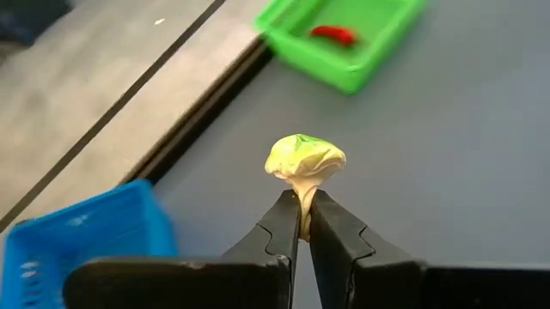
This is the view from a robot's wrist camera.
Give me the direct distance from the blue basket at (82,233) to point (89,141). Measure in cm. Answer in a sentence.
I'd say 157.1 cm.
Give me the direct distance from point (183,13) to point (363,182). Measure in cm. Answer in a sentence.
I'd say 191.6 cm.
Give me the direct distance from point (296,173) to point (56,179). Measure in cm. Answer in a sentence.
I'd say 183.7 cm.
Give me the direct distance from point (155,68) to point (489,130). Measure in cm. Answer in a sentence.
I'd say 174.1 cm.
Which one is more in the foreground, point (183,13) or point (296,173)? Answer in a sentence.
That would be point (296,173).
Relative to the camera, is point (155,68) farther off than point (489,130)? (yes/no)
Yes.
How far back is point (56,179) relative to the blue basket at (82,233), as seen by the camera, in cm? Answer in a sentence.
It's 125.0 cm farther away.
Is point (363,182) set back farther from the camera than point (89,141)? (yes/no)
No.
